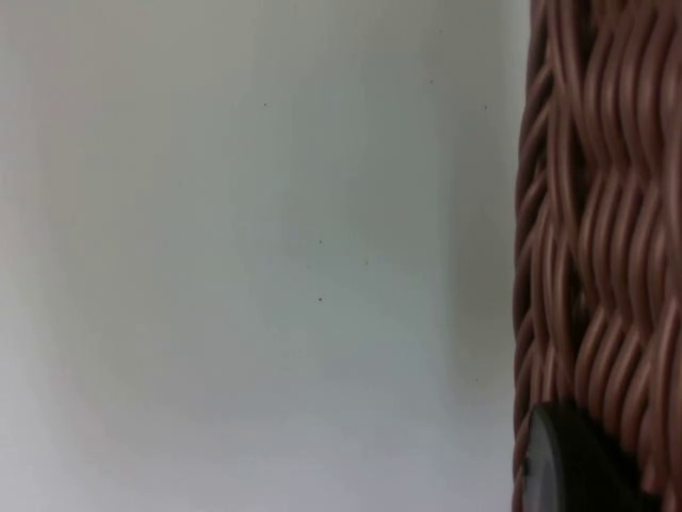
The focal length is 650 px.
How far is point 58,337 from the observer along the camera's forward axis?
256 mm

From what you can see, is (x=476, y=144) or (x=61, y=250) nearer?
(x=61, y=250)

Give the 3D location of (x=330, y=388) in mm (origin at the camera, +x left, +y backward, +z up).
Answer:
(7, -303, -56)

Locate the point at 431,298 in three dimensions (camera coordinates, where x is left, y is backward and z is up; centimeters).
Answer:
(-4.2, -31.9, -1.5)

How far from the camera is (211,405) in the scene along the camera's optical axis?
28.1 cm

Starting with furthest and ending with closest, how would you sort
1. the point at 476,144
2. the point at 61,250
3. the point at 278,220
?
the point at 476,144
the point at 278,220
the point at 61,250

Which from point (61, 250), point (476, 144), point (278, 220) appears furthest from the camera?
point (476, 144)

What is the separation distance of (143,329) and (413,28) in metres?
0.180

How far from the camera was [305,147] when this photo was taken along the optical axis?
28.8 cm

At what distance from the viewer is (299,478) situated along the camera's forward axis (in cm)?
30.1

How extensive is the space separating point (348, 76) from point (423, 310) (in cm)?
11.5

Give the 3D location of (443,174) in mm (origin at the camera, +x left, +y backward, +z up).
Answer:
(-48, -316, 45)

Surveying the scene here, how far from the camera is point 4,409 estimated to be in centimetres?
25.0

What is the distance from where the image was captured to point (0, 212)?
0.801 ft

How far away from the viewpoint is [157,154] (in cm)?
26.4

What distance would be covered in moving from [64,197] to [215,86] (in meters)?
0.074

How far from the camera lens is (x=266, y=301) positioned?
287 millimetres

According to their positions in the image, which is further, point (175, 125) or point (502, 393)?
point (502, 393)

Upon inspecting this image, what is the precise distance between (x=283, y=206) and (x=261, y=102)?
4.5 centimetres

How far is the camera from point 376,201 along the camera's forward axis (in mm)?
303

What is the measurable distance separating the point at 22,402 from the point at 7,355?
19 millimetres

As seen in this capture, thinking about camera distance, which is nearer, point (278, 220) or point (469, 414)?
point (278, 220)

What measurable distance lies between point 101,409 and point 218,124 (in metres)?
0.125
